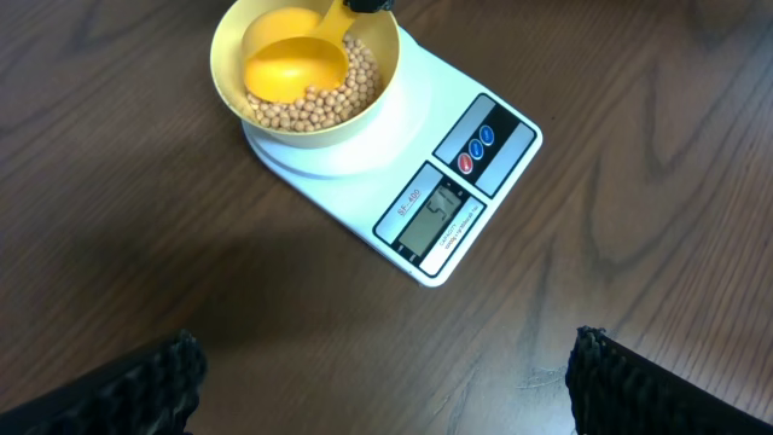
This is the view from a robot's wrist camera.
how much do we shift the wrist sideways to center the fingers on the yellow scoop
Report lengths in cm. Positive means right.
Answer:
-5.9
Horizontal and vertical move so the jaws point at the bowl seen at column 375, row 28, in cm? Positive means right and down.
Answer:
[-1.0, -7.1]
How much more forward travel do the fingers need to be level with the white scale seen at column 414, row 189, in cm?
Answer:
19.1
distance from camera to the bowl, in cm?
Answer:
26.3
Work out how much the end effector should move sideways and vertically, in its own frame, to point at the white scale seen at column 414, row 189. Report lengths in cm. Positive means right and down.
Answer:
[1.8, 3.3]
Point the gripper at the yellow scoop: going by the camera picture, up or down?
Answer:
up
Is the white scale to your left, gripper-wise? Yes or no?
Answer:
No.
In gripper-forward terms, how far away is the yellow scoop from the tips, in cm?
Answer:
19.2
